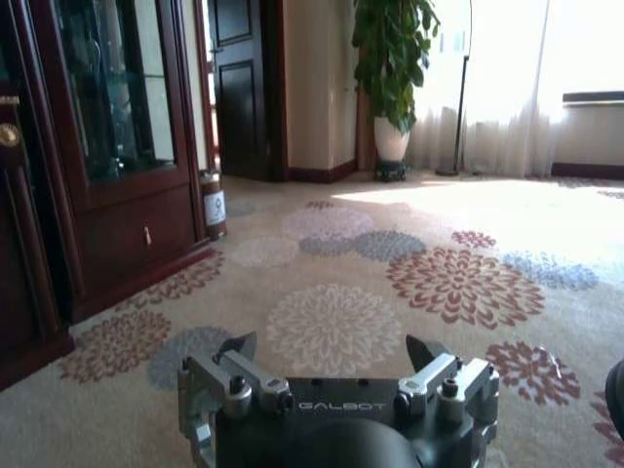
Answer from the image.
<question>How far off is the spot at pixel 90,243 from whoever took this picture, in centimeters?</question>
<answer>Estimated at 109.1 centimeters.</answer>
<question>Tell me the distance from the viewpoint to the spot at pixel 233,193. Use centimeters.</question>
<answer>Its depth is about 254.1 centimeters.</answer>
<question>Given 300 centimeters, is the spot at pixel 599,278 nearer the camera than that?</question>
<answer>Yes.</answer>
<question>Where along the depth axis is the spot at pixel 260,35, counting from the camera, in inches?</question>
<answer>104.1 inches or so.</answer>
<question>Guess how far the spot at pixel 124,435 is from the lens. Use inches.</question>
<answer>27.5 inches from the camera.</answer>
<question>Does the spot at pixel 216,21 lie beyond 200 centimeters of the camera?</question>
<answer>Yes.</answer>
